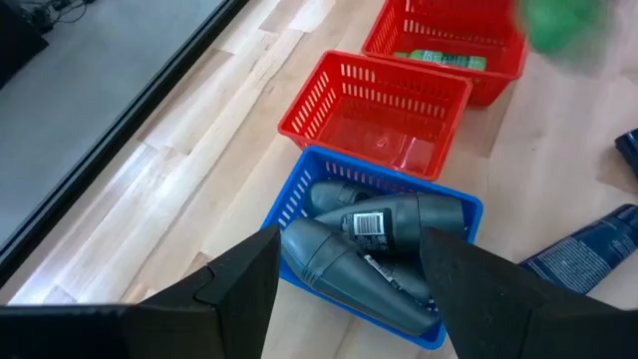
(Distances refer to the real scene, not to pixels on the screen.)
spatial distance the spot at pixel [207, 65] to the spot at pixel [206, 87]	4.3 centimeters.
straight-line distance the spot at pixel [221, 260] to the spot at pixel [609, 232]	30.6 centimeters.
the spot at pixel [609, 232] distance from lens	25.2 centimeters.
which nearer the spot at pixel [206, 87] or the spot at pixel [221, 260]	The spot at pixel [221, 260].
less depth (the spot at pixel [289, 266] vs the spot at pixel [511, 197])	The spot at pixel [289, 266].
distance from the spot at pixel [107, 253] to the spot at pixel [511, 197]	41.2 centimeters.
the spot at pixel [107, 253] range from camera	34.0 centimeters.
